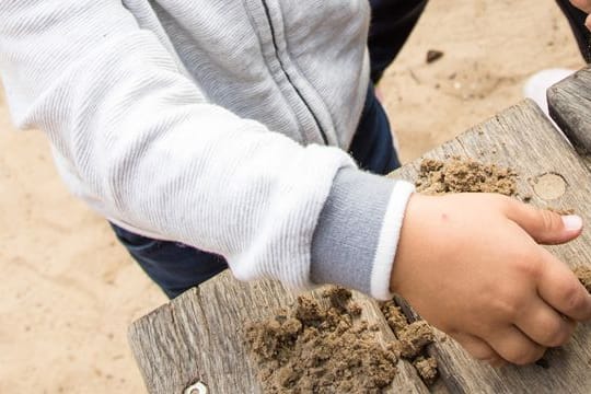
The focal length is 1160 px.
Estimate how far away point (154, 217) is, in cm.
62.0
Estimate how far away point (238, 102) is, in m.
0.76
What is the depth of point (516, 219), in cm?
59.1
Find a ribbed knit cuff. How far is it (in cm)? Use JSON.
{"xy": [359, 232], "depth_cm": 57.9}
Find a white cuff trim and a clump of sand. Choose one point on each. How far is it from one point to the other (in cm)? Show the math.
White cuff trim: pixel (390, 240), depth ≈ 57.7 cm
Clump of sand: pixel (464, 177), depth ≈ 66.7 cm
Difference in the image plane ≈ 6.0 cm
Depth difference = 66.7 − 57.7 = 9.0 cm
Total distance = √(difference in the image plane² + depth difference²) = √(6.0² + 9.0²) = 10.8 cm
